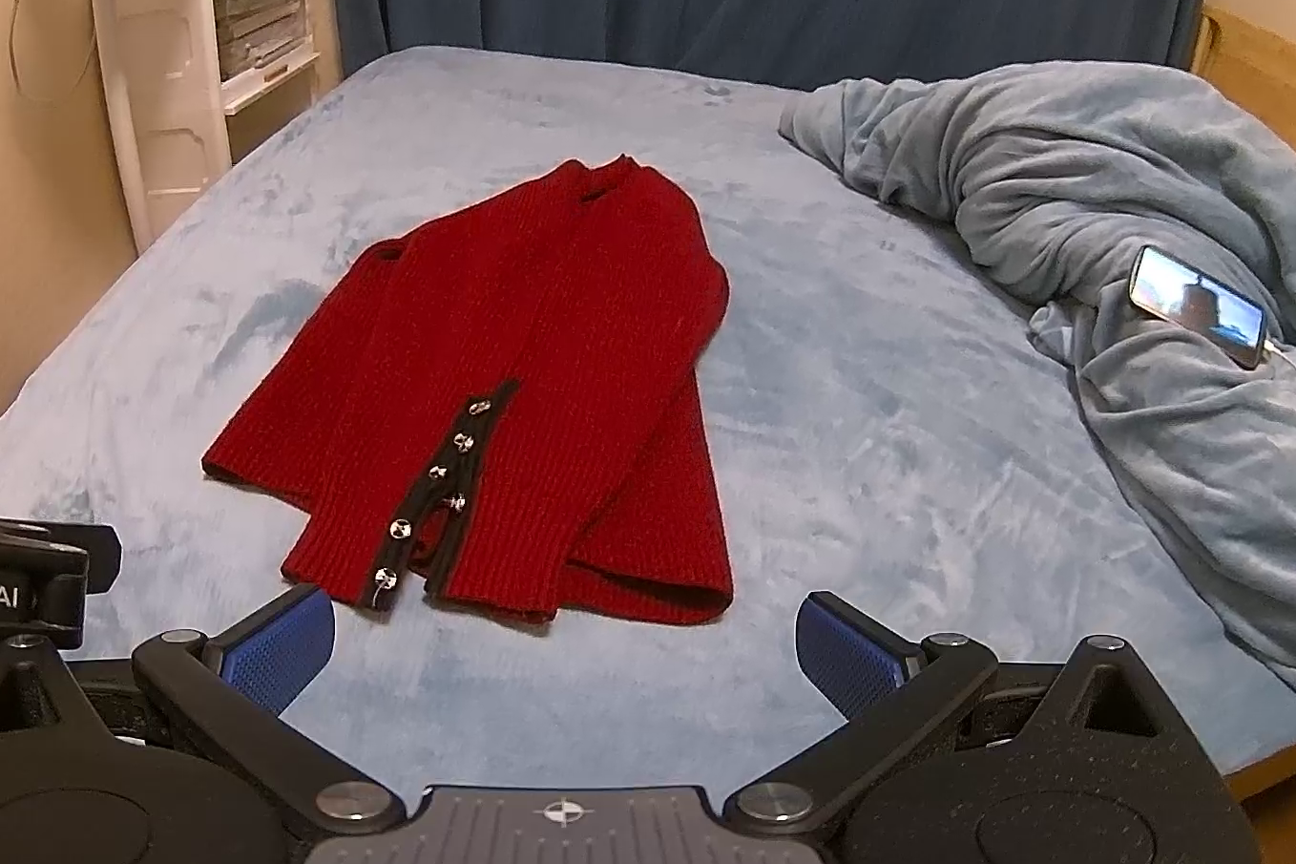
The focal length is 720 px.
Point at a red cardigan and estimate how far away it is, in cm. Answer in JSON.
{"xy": [479, 416], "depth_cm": 47.1}
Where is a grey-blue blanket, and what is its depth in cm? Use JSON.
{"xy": [1057, 166], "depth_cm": 63.7}
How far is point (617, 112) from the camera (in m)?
1.16
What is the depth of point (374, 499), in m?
0.42
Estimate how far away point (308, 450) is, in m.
0.47
